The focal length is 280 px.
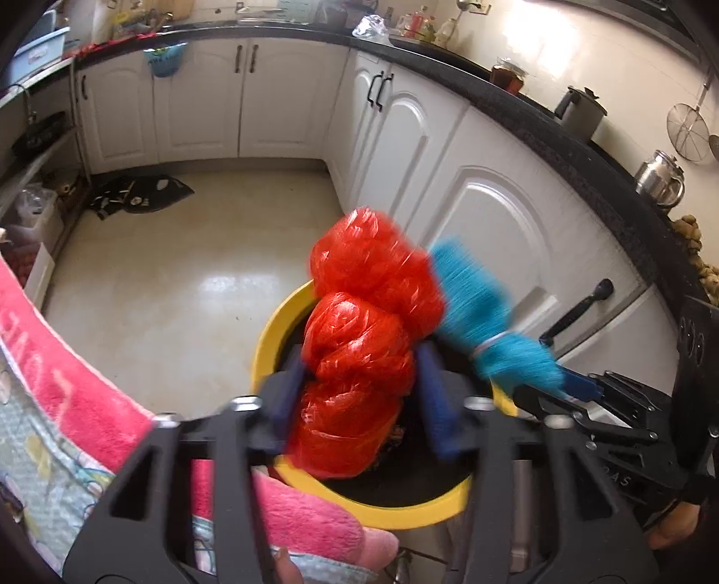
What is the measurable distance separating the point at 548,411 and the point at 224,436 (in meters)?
0.16

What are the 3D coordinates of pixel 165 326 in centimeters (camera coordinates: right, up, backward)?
(-58.0, -12.2, -67.4)

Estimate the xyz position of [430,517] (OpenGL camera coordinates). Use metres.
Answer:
(0.058, -0.188, -0.161)

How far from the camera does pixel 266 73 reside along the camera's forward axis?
0.83 m

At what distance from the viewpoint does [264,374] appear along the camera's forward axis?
20.9cm

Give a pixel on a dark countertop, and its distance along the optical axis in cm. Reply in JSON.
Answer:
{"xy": [545, 133], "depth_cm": 23.1}

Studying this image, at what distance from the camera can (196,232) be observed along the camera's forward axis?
36.35 inches

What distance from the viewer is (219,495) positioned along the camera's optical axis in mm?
45

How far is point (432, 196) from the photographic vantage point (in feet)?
1.67

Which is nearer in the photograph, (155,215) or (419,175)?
(419,175)

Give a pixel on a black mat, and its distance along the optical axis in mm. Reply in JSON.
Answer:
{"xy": [139, 193], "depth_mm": 926}

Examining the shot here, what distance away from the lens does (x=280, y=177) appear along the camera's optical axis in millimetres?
1250

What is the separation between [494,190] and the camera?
0.36 metres

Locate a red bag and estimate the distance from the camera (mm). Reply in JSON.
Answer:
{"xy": [360, 342], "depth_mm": 103}

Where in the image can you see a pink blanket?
[68, 360]

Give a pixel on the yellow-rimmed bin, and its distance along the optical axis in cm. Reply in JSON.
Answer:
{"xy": [270, 333], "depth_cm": 23.1}

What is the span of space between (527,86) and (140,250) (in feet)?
5.27

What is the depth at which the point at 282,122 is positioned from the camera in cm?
105.0

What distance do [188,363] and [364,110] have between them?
93.9 cm

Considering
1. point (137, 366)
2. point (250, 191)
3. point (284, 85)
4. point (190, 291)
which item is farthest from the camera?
point (250, 191)

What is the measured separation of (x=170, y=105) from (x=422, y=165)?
109.0 centimetres

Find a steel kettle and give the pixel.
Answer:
(659, 178)

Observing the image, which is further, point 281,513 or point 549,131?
point 549,131
